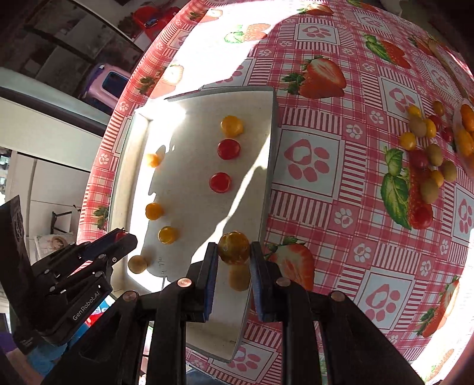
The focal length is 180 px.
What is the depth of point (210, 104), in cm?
20.2
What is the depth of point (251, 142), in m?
0.19
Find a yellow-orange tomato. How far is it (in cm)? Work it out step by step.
Pixel: (234, 245)
Endpoints: (233, 231), (233, 264)
Size in pixels = 264 - 231 = 33 px
Actual size ≈ 2.2 cm
Distance = focal length * actual size / size in pixels = 180 * 2.2 / 33 = 12.0 cm
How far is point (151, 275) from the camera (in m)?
0.22
